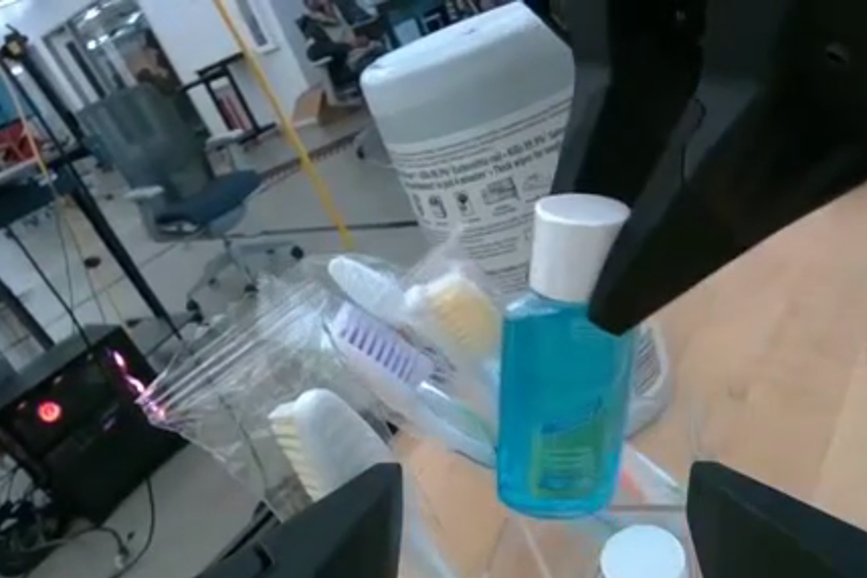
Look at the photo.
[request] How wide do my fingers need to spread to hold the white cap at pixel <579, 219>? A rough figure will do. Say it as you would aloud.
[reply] Seventeen millimetres
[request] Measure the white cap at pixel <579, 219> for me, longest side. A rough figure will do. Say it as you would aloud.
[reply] Twenty-six millimetres
